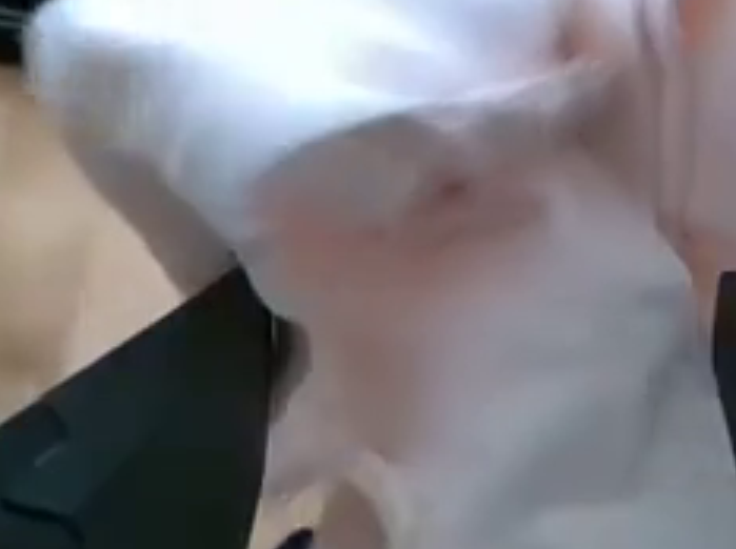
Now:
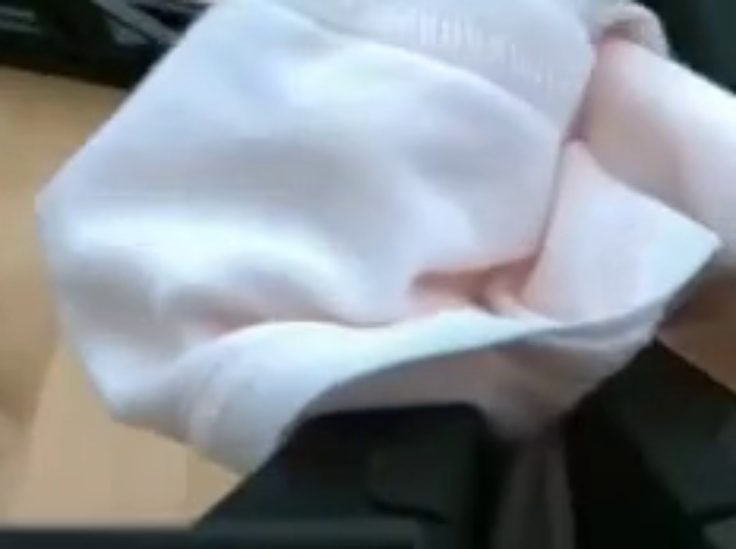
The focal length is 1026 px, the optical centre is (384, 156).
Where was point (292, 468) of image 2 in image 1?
on the gripper
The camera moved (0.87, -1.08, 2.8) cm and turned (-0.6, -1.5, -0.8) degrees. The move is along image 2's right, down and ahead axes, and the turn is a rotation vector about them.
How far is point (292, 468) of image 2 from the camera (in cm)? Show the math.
Match in image 1: it moves with the camera, so can't triangulate
Depth by eye ≈ 6.5 cm
